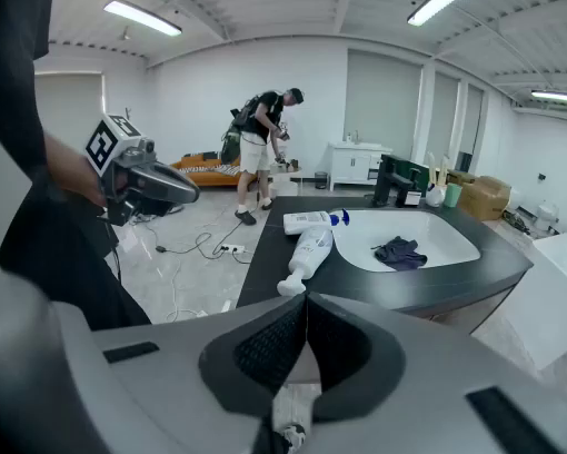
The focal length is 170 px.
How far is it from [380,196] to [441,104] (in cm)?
389.1

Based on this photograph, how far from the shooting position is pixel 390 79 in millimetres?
1999

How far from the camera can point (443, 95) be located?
1830 mm

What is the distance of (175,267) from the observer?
139.9 cm

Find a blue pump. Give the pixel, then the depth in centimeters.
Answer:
(307, 220), 39.6 centimeters

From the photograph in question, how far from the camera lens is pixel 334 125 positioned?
2533 mm

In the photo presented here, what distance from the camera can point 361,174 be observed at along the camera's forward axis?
99.82 inches

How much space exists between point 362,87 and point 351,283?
11.298ft

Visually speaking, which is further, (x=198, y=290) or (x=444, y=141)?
(x=444, y=141)

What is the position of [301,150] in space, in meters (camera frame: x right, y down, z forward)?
(0.307, -1.372, 2.822)

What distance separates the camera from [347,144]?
2498mm

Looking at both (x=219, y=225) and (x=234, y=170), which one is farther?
(x=234, y=170)

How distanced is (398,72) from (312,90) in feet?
5.684

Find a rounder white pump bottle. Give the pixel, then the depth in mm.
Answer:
(308, 252), 288 mm

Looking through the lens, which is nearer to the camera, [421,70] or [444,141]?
[421,70]

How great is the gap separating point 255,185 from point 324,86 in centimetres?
214.7

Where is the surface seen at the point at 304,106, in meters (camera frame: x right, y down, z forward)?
(0.297, -2.058, 2.434)

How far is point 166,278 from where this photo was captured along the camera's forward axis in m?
1.285

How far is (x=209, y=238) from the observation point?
174.7 cm
